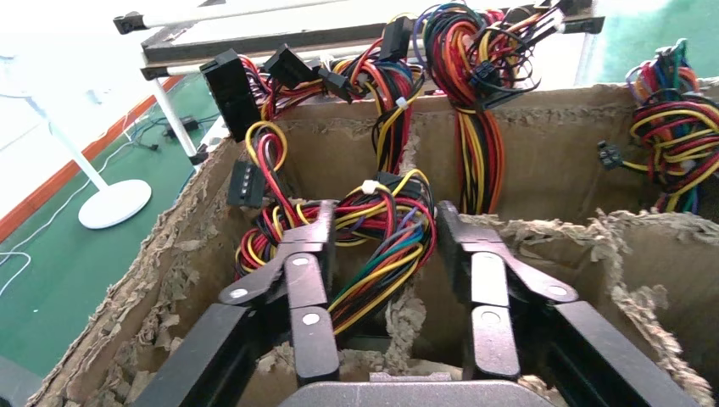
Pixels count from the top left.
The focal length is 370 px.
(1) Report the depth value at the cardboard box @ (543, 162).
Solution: Close to 23.6 cm.
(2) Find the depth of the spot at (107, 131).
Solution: Somewhere near 246.0 cm.
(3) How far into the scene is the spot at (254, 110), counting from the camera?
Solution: Roughly 20.8 cm.
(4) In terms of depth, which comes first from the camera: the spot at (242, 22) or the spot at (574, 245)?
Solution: The nearer one is the spot at (574, 245).
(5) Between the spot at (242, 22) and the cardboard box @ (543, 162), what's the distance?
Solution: Estimated: 93.5 cm.
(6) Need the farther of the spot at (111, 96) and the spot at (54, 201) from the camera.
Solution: Farther: the spot at (111, 96)
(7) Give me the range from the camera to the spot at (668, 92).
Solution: Roughly 18.3 cm.
